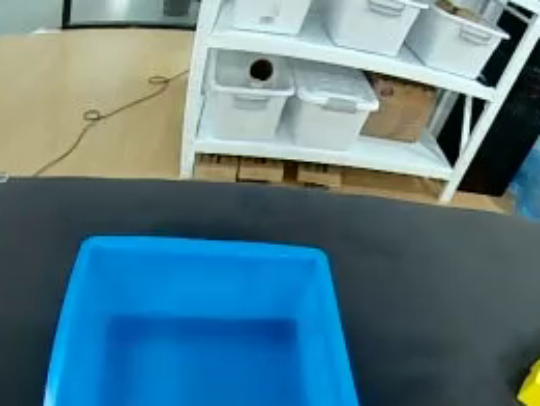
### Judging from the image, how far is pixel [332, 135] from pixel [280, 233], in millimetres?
Around 1268mm, point to point.

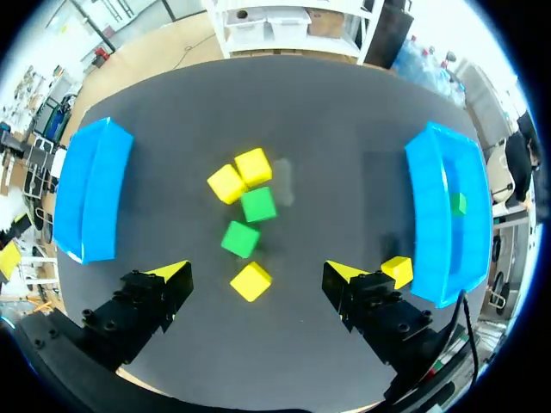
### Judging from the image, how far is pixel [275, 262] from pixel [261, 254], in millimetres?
Around 18mm, point to point.

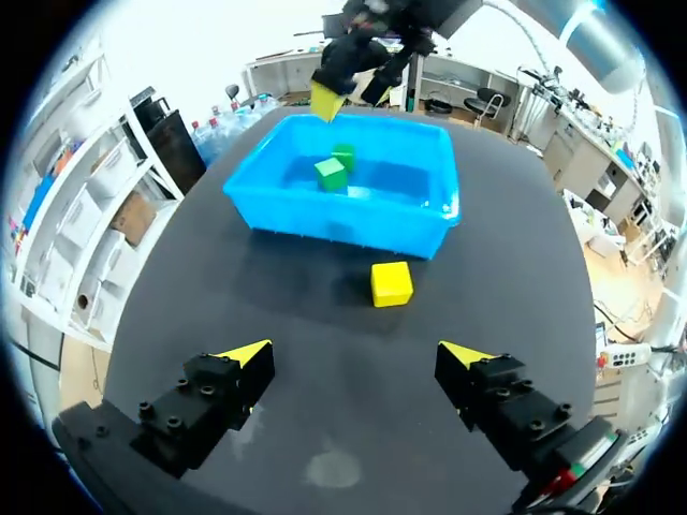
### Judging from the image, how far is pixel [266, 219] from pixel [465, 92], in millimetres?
Around 2612mm, point to point.

